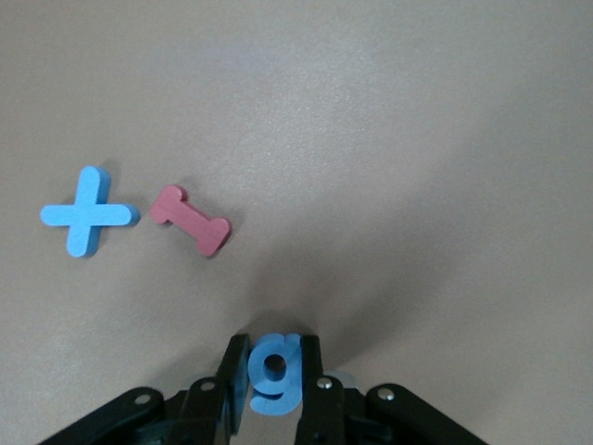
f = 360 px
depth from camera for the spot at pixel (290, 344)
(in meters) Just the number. 0.146
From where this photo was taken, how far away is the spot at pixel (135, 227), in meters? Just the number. 0.153
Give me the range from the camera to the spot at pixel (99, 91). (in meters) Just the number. 0.149
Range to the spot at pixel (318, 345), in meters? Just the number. 0.148
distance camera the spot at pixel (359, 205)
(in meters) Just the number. 0.154
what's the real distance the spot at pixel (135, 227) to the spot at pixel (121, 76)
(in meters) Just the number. 0.063
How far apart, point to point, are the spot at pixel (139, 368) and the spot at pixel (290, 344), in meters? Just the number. 0.069
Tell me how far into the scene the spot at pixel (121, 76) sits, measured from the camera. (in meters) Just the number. 0.148
